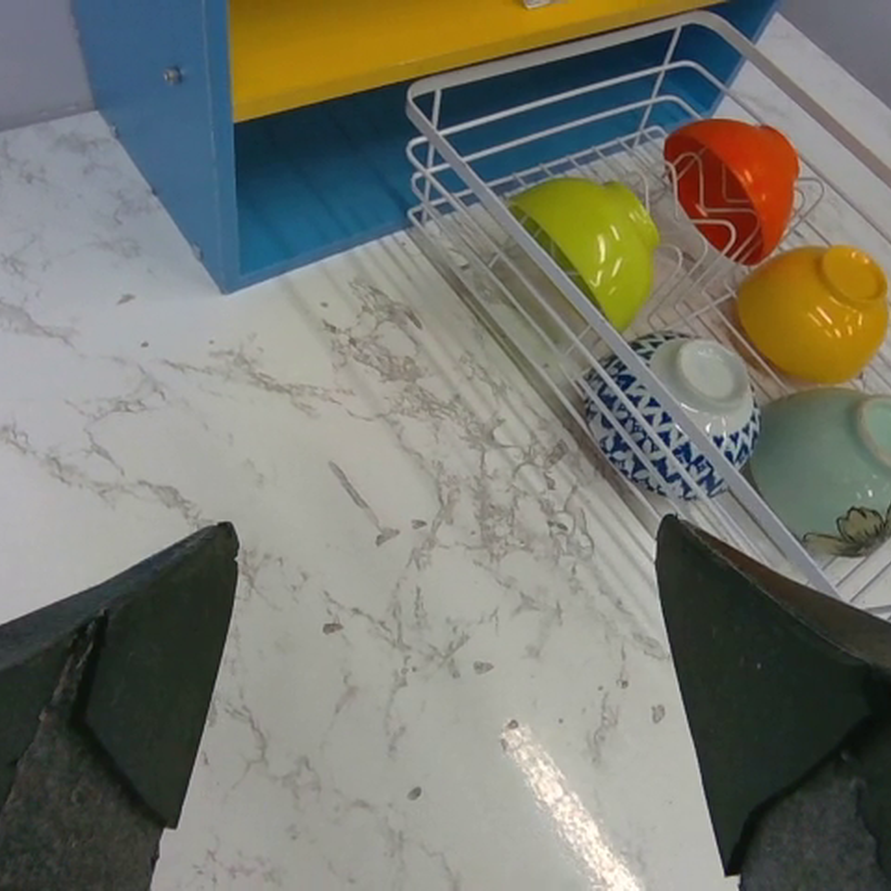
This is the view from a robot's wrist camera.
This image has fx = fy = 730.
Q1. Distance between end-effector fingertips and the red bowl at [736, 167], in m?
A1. 0.423 m

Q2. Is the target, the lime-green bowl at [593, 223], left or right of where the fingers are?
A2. right

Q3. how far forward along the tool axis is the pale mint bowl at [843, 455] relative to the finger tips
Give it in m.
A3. 0.195 m

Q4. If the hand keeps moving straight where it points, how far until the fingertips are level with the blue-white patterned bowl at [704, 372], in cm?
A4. 22.9 cm

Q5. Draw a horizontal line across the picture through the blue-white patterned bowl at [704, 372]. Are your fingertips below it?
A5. yes

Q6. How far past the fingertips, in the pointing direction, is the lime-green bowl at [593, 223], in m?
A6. 0.289 m

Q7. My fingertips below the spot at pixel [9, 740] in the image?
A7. no

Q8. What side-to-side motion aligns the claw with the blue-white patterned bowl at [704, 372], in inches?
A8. right by 6.0 in

